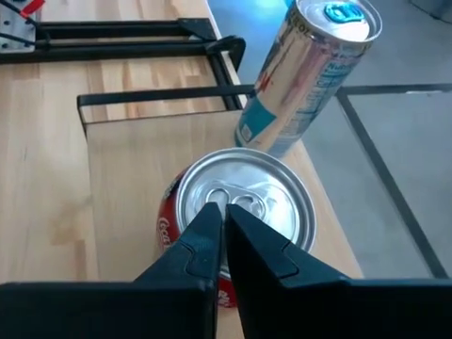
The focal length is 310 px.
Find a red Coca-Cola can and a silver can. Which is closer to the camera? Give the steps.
Red Coca-Cola can: at (237, 175), depth ≈ 14.2 cm
Silver can: at (330, 29), depth ≈ 16.6 cm
Compare the depths: 14.2 < 16.6
Answer: red Coca-Cola can
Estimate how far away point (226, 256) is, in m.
0.101
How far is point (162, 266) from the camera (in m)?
0.063
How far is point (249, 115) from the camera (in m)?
0.241
